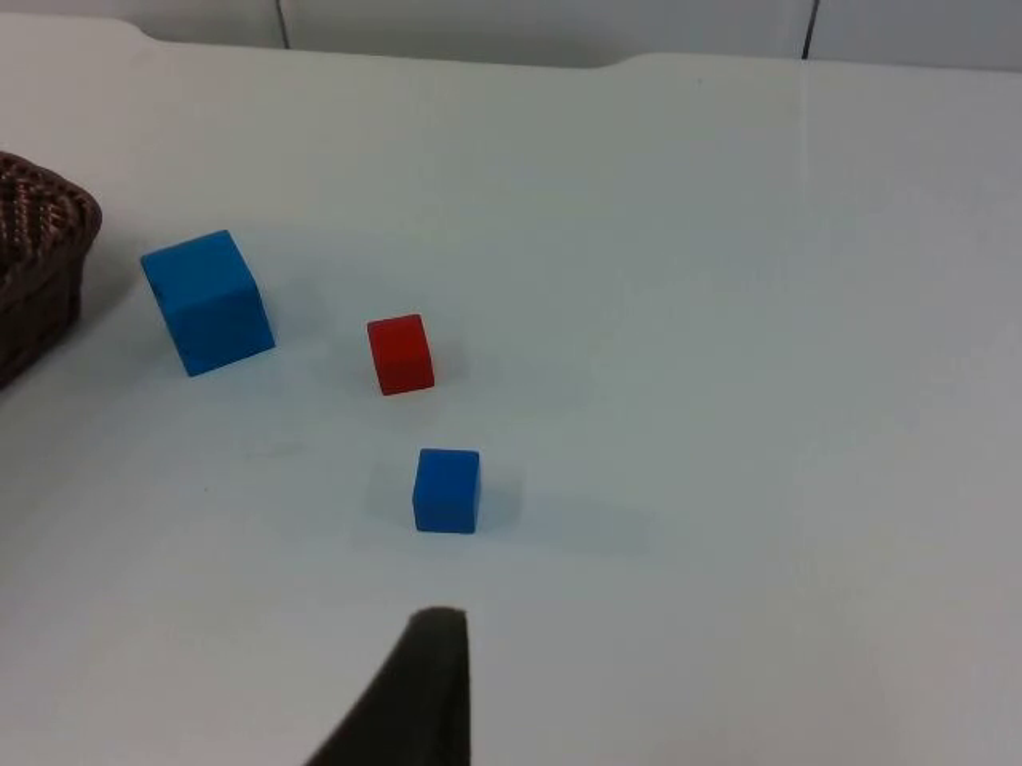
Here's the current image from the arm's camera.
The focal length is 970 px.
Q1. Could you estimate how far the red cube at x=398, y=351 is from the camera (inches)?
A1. 19.7

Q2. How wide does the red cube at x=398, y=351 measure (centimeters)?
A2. 2.9

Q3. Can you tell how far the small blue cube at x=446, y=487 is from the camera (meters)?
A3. 0.444

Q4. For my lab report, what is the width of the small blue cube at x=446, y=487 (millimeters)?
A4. 31

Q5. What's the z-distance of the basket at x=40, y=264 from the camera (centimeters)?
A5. 48.6

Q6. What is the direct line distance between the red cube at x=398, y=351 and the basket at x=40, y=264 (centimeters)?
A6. 18.0

